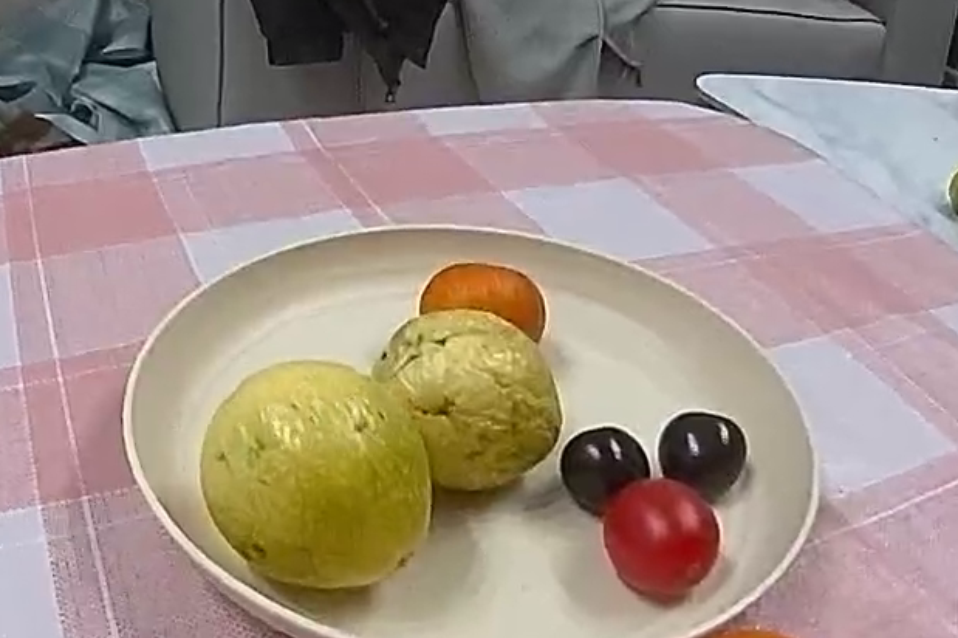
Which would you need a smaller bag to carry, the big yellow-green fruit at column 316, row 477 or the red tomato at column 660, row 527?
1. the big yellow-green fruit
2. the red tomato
2
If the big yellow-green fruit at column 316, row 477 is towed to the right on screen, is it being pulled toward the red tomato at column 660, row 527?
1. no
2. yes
2
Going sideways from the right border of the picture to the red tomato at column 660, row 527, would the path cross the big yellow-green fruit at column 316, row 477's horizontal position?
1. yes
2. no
2
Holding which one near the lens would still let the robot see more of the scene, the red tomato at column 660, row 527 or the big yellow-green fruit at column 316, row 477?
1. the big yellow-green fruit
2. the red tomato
2
